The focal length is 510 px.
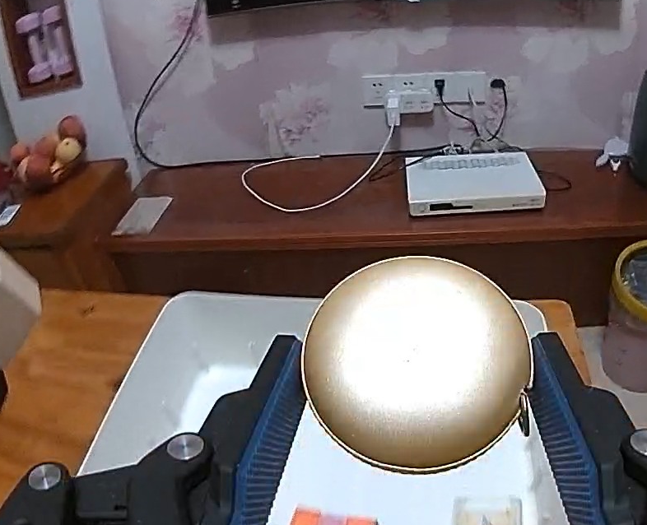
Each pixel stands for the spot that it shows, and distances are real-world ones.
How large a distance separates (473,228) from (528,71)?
1.537 feet

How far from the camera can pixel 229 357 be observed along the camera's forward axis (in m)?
0.442

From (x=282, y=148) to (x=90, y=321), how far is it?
0.951 m

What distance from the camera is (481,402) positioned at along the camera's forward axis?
97 mm

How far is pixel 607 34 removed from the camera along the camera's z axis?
1.029 m

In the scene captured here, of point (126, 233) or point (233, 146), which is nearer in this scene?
point (126, 233)

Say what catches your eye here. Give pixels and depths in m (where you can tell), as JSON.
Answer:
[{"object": "white bin", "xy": [123, 399], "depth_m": 0.340}, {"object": "round gold compact case", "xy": [416, 362], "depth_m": 0.101}, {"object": "TV cabinet", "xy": [411, 243]}]

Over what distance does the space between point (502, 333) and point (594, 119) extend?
1.333 meters

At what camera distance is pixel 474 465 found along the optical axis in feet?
1.104

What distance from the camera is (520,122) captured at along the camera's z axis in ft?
4.019

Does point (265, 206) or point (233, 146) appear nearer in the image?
point (265, 206)

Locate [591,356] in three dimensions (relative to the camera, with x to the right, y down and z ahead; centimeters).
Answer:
(63.8, 24.3, 109.8)

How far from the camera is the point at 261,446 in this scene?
0.090m

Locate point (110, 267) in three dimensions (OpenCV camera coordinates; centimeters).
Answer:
(-56.1, 2.4, 125.4)

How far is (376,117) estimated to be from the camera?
128.6 cm

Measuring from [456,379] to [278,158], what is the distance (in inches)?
53.31

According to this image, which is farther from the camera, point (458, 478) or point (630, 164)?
point (630, 164)

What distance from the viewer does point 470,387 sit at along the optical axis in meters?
0.098
